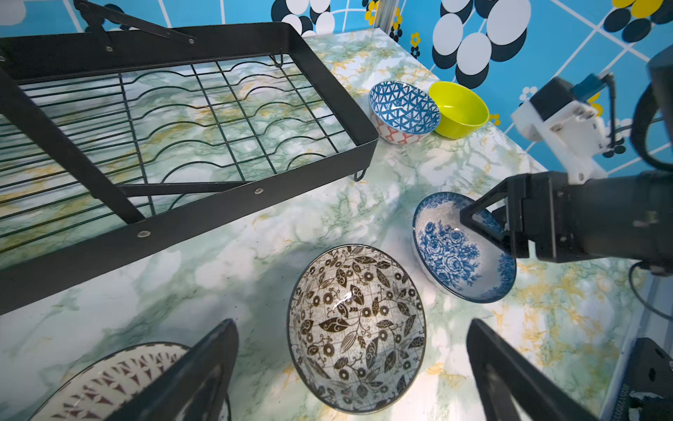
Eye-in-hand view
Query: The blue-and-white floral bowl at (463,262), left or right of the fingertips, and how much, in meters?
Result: From here, 0.142 m right.
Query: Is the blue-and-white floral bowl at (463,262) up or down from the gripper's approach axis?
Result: You'd move down.
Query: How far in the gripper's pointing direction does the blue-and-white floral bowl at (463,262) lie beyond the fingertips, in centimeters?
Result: Roughly 16.3 cm ahead of the tips.
